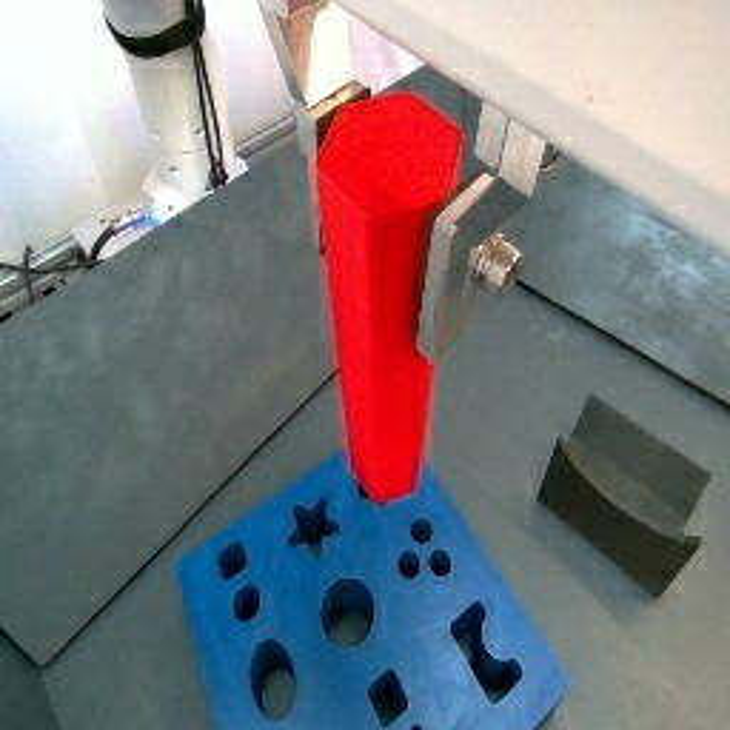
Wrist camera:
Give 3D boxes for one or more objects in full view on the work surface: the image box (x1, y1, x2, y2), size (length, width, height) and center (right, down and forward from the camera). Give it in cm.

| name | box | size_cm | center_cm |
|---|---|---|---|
| dark gray curved block | [539, 396, 710, 596] | [11.9, 11.0, 6.4] | [25.4, 8.3, 43.5] |

